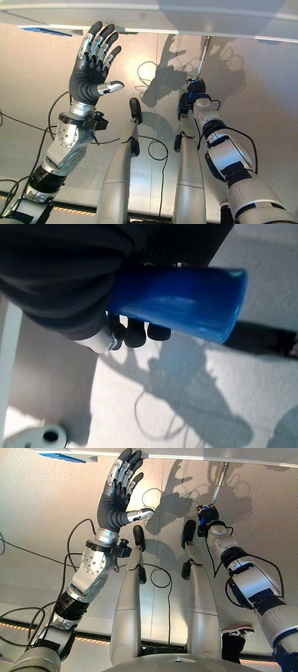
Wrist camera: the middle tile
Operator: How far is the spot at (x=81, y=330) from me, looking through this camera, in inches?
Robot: 3.0 in
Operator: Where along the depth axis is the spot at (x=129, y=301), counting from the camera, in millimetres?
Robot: 90 mm
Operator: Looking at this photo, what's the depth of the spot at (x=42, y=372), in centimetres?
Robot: 39.7 cm
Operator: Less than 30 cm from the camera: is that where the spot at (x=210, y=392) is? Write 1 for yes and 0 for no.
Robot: 0
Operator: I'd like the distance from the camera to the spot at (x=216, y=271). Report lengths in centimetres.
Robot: 7.4 cm
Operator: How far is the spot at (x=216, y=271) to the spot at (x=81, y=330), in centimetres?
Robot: 7.4 cm
